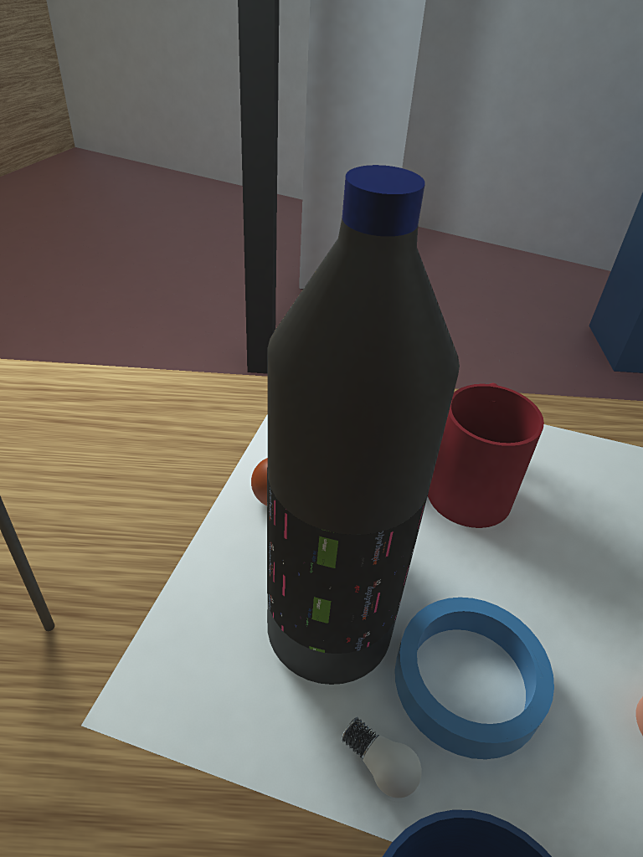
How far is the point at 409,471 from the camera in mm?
283

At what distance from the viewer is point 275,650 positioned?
41.6 centimetres

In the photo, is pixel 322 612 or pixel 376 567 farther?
pixel 322 612

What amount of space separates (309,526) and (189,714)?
0.559ft

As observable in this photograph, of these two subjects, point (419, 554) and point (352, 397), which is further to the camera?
point (419, 554)

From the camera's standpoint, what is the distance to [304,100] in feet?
9.306

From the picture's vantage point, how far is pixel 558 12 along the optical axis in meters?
2.270

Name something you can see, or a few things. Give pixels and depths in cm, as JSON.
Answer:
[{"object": "bottle", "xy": [353, 433], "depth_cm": 25.9}]

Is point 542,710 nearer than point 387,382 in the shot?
No

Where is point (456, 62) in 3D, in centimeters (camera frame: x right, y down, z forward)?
(54.5, -147.7, 249.7)

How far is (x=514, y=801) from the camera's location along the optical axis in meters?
0.360

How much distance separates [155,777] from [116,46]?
352.7cm

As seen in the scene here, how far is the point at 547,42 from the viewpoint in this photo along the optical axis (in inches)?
91.95

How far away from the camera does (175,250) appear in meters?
2.635

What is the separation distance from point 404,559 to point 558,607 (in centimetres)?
18.6

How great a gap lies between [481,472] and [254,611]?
0.650 ft

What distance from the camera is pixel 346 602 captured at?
343mm

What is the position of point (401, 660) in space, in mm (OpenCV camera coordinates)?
(51, 148, 395)
